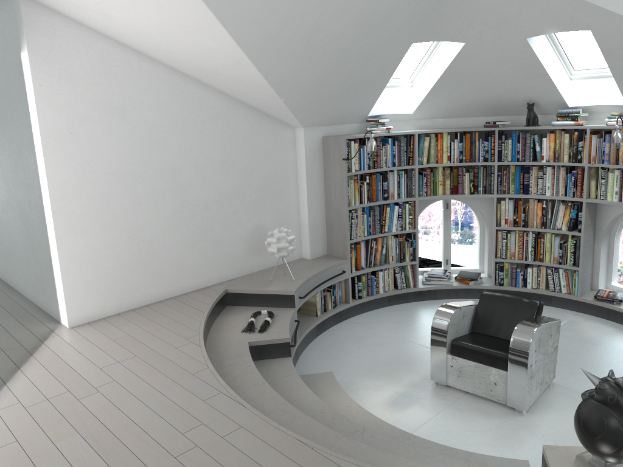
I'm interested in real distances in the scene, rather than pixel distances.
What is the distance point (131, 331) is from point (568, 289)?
4.68 meters

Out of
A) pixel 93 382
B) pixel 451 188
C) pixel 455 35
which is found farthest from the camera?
pixel 451 188

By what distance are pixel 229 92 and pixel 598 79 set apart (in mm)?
3828

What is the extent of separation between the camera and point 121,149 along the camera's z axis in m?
4.59

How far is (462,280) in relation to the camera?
6621 millimetres

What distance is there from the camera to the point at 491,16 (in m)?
4.85

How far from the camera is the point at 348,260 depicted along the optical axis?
6.03 m

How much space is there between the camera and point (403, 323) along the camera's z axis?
5.93m

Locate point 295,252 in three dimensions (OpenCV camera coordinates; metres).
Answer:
(-0.18, 0.40, 6.10)

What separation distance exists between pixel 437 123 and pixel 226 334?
3631 mm

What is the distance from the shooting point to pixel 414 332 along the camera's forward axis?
5.69m

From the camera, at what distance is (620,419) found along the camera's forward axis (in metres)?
2.52

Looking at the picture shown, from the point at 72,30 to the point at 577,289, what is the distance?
18.5ft

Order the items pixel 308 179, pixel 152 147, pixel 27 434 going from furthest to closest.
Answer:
1. pixel 308 179
2. pixel 152 147
3. pixel 27 434

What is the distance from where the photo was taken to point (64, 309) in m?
4.44

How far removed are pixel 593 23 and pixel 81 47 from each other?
4207 millimetres

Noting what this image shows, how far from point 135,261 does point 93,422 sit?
1921 mm

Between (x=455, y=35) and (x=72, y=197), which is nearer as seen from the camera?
(x=72, y=197)

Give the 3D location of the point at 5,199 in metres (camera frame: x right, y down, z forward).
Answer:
(-2.96, -0.17, 5.22)

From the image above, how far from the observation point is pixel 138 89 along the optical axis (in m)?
4.62

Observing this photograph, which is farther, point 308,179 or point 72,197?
point 308,179

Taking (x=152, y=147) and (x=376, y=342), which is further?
(x=376, y=342)

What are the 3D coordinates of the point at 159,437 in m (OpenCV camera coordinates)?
(-0.82, 1.18, 2.90)
